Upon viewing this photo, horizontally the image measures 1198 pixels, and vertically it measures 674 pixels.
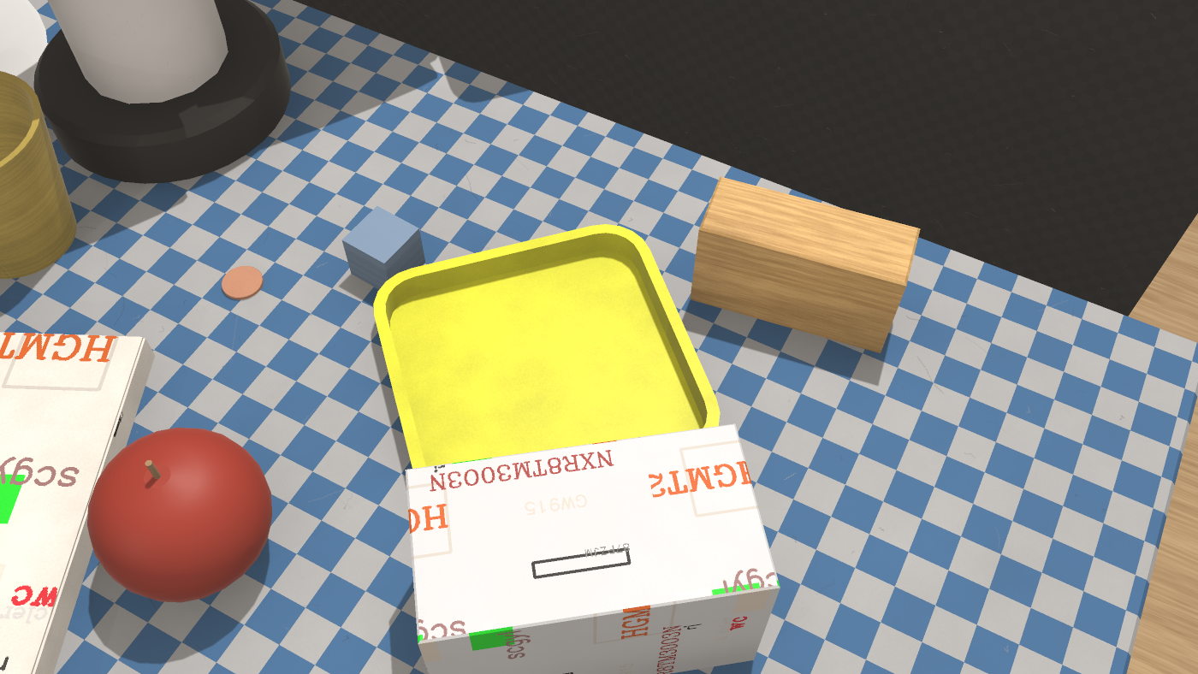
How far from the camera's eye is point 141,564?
1.351 ft

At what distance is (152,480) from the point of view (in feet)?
1.365

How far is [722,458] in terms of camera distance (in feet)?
1.346

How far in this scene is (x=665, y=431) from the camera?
50.0 cm

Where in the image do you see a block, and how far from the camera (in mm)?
(802, 263), 497 mm

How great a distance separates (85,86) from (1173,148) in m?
0.672

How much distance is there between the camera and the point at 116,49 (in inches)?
21.41

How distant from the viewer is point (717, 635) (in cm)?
41.2

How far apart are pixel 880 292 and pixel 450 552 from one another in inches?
8.96

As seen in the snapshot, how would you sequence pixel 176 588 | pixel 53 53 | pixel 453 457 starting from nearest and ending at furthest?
pixel 176 588 < pixel 453 457 < pixel 53 53

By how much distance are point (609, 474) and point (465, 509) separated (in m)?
0.054

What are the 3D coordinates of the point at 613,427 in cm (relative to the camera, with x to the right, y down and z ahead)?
(0.6, 4.1, 50.1)

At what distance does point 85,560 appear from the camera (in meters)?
0.461

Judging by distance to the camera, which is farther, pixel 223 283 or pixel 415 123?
pixel 415 123

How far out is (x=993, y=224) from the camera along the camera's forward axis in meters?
0.866

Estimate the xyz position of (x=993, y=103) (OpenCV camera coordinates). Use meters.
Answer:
(0.278, -0.165, 0.784)

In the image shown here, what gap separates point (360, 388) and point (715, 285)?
0.174 metres

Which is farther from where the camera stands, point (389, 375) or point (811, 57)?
point (811, 57)

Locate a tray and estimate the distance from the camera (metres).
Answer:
(539,349), 0.525 metres
